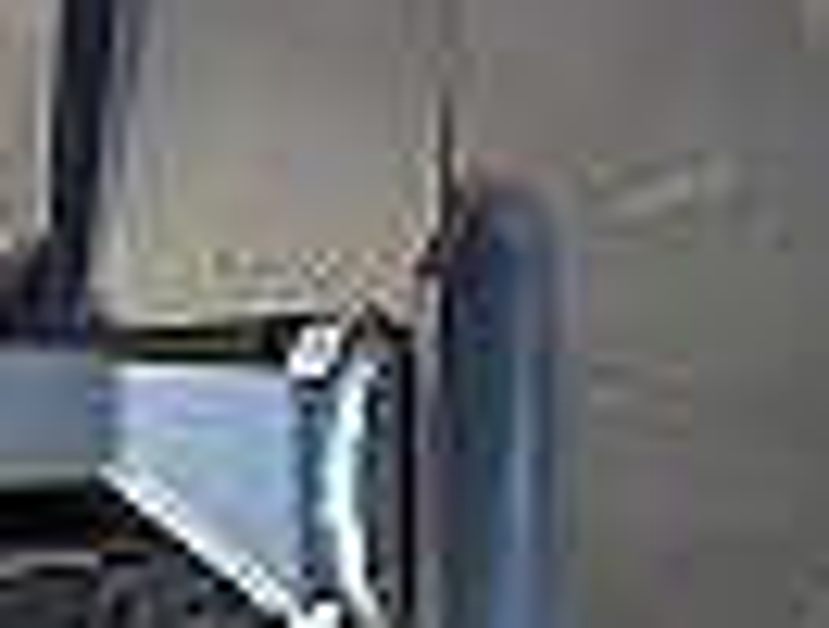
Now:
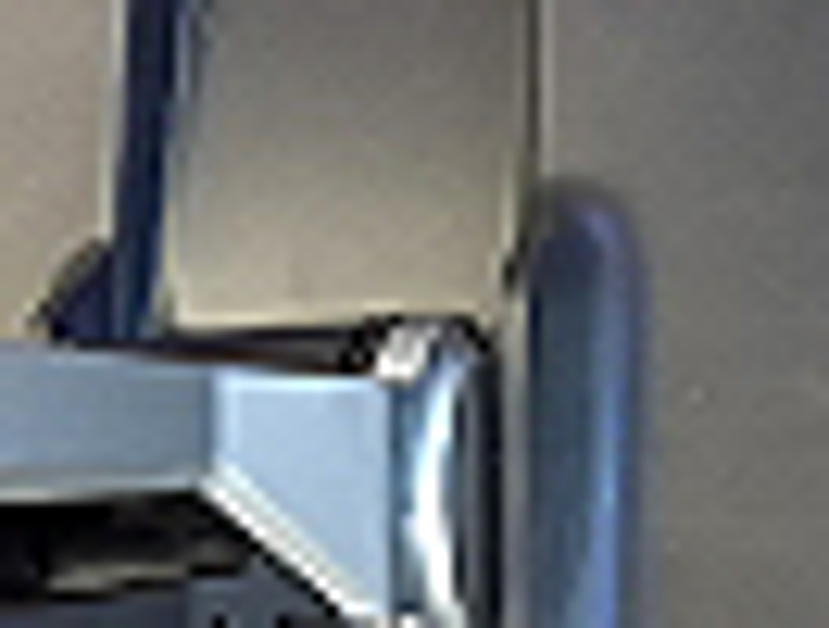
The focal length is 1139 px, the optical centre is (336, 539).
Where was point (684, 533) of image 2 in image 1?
[595, 522]
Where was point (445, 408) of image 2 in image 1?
[357, 402]
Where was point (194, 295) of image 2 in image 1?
[130, 293]
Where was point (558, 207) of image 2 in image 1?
[471, 206]
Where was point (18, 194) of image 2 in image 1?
out of view
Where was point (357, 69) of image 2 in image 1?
[287, 69]
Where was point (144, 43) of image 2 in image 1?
[77, 43]
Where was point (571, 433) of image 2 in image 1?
[486, 425]
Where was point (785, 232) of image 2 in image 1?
[690, 230]
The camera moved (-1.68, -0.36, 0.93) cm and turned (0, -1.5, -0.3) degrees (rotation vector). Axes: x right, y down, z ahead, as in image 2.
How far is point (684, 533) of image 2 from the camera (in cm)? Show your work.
Match in image 1: (595, 522)
Lens distortion: small
Without the rotation = (595, 522) rotated by (0, 1.5, 0.3) degrees = (627, 523)
Parallax in x = 627 - 684 = -57 px
Pixels from centre = 627 - 336 = 291 px
Depth = (focal length * move right - pixels from centre * move ahead) / parallax = (1139 * (-1.68) - 291 * 0.93) / (-57) = (-1913.52 - 270.63) / (-57) = -2184.15 / (-57) = 38.3 cm
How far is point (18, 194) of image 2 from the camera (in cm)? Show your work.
Match in image 1: out of view, so can't triangulate
Estimated depth: about 54.0 cm
